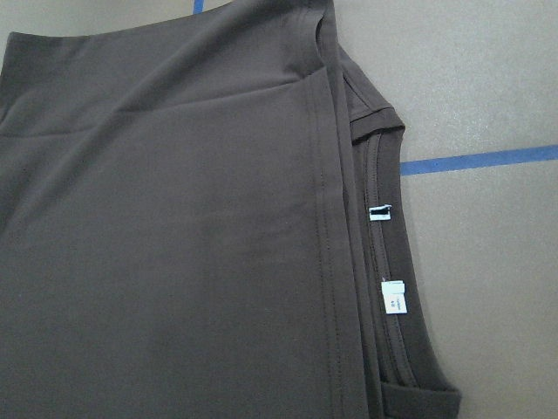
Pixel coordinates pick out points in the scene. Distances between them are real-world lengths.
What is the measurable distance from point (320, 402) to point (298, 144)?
0.174 metres

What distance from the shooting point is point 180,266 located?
0.944ft

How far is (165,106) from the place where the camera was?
1.146 feet

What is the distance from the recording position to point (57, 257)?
318 millimetres

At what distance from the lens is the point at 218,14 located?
380 millimetres

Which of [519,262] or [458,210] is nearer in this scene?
[519,262]

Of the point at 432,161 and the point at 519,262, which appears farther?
the point at 432,161

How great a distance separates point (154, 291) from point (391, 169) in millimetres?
186

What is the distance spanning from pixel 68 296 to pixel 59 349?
0.038 metres

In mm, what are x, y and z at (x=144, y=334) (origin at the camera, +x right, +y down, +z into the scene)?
(-93, 86, 275)

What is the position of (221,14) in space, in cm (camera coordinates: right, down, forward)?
(-5.4, -18.1, 37.7)

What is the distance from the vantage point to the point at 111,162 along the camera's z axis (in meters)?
0.340

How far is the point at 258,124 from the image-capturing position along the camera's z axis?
12.52 inches

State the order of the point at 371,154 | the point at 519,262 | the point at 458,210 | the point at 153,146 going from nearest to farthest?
the point at 519,262
the point at 458,210
the point at 371,154
the point at 153,146

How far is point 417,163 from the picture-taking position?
0.898 ft

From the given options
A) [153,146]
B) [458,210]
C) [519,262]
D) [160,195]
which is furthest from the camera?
[153,146]

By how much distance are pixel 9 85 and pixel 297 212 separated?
329 mm

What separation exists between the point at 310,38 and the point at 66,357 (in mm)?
309

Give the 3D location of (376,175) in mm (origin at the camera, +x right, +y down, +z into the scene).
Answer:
(66, -22, 275)

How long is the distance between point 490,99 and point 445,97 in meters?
0.029

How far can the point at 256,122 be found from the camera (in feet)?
1.047

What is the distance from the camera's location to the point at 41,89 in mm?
396

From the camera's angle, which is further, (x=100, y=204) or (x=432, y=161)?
(x=100, y=204)
